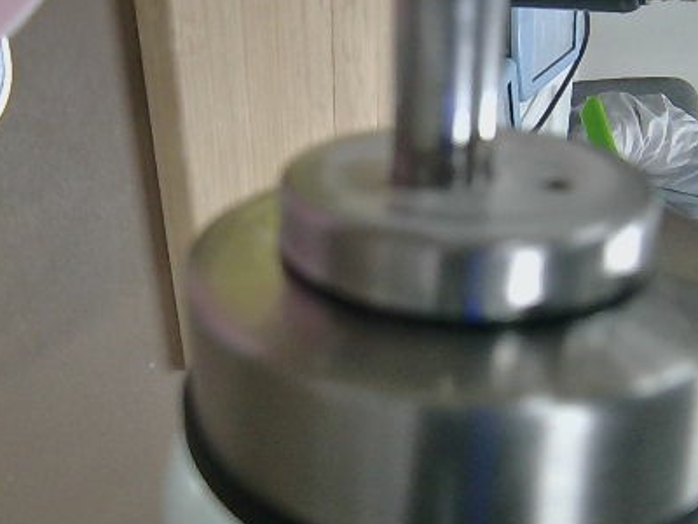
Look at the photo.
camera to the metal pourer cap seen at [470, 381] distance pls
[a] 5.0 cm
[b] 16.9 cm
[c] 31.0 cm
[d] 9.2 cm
b
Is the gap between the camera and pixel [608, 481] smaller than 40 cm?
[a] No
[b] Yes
b
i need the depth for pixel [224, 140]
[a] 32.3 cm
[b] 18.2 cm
a
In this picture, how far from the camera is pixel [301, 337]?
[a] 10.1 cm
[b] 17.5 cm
b
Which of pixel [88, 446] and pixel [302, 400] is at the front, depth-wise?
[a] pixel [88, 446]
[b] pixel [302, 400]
b
